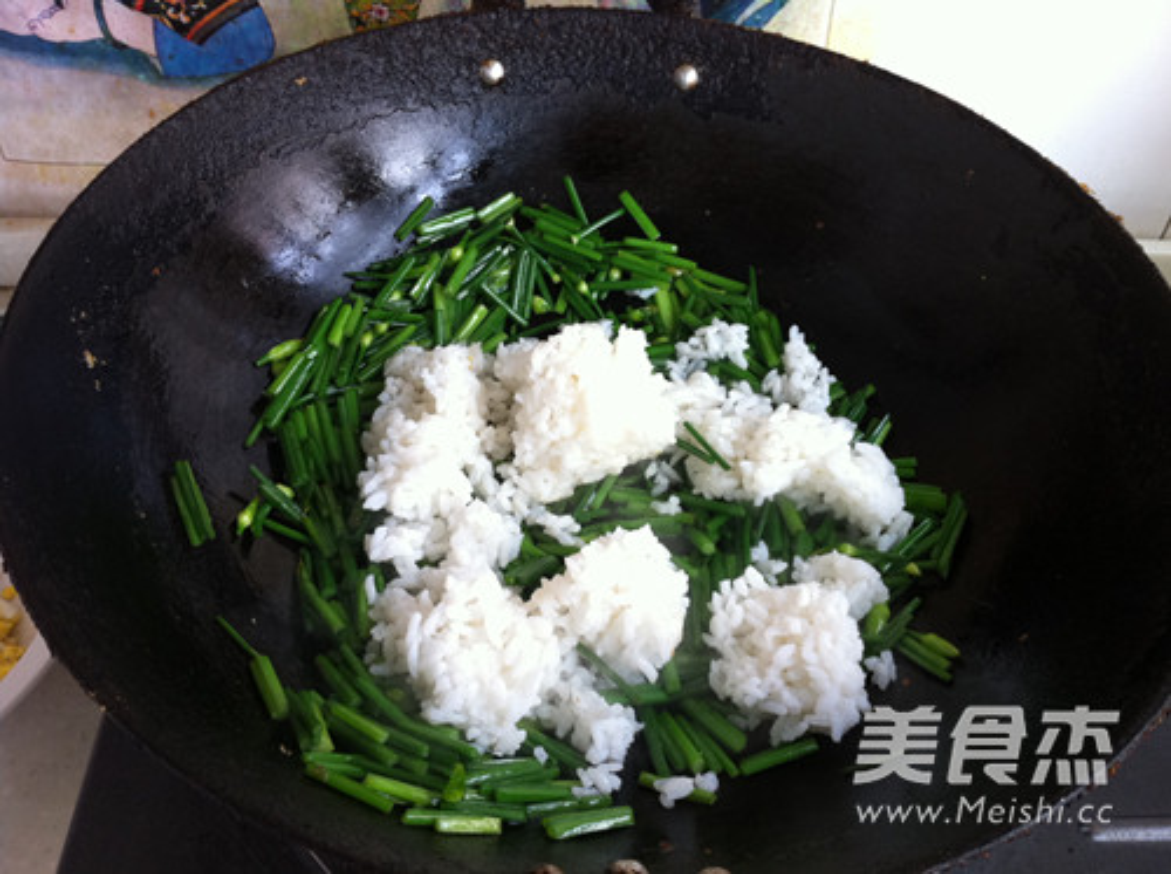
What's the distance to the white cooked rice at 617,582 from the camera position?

40.1 cm

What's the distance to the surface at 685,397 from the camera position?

44.9 cm

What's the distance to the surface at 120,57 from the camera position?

53.6 cm

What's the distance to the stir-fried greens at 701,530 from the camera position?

43.6 cm

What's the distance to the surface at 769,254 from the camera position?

48.4 cm

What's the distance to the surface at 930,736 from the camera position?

38.2 cm

